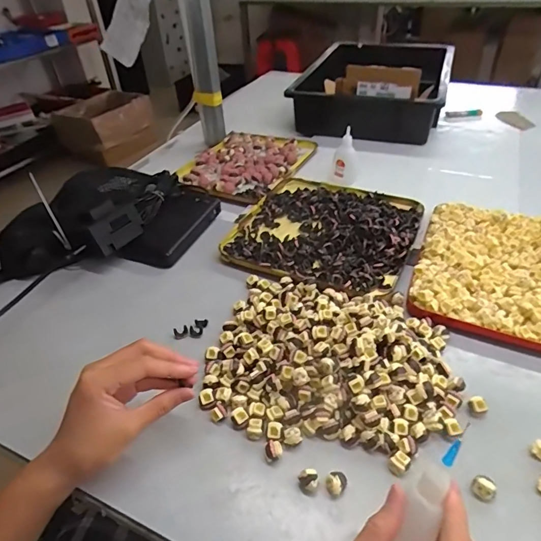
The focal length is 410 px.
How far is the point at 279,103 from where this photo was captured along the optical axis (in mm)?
1134

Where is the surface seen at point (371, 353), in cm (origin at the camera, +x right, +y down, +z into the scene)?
(9.6, 7.8, 38.4)

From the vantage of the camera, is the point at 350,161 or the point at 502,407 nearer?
the point at 502,407

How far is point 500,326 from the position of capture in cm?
42.9

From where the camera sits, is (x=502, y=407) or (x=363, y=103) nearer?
(x=502, y=407)

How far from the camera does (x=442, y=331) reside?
0.435 meters

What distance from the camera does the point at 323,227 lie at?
1.961 feet

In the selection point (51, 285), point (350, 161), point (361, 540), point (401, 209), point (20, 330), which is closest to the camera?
point (361, 540)

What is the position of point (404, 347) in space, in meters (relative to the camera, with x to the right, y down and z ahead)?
(0.133, 0.076, 0.404)

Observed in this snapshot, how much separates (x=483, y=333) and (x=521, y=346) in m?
0.037

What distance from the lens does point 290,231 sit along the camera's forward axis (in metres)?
0.605

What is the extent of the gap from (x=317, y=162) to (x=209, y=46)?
29.7cm

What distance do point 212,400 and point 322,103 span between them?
2.218 feet

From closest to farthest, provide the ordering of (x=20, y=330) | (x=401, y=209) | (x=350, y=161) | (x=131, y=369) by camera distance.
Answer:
(x=131, y=369), (x=20, y=330), (x=401, y=209), (x=350, y=161)

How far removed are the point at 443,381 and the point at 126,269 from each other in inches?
16.44

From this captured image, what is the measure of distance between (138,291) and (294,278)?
0.205 metres

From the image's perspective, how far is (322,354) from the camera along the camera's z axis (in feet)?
1.266

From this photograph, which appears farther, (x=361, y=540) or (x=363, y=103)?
(x=363, y=103)

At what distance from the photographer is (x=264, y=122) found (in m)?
1.128

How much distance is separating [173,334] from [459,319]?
318 millimetres

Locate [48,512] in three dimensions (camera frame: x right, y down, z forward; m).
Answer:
(-0.174, 0.190, 0.319)

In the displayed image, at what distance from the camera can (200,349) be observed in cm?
46.2

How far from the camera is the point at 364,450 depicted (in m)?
0.354
